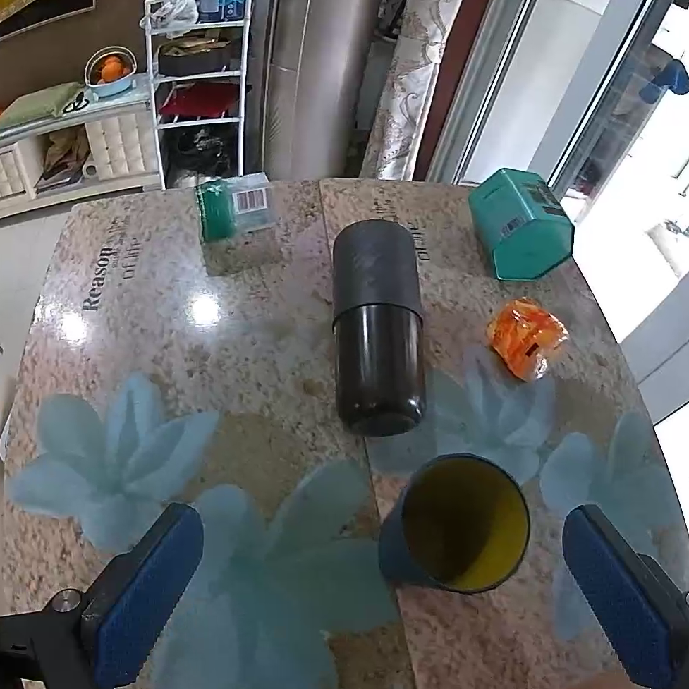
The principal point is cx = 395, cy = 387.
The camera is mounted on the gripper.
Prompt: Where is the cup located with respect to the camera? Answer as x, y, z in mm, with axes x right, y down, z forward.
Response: 47, 101, 297

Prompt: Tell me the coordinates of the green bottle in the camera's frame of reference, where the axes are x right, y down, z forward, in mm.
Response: -153, -170, 379

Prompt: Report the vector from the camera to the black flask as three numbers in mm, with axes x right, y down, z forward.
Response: -11, -45, 322

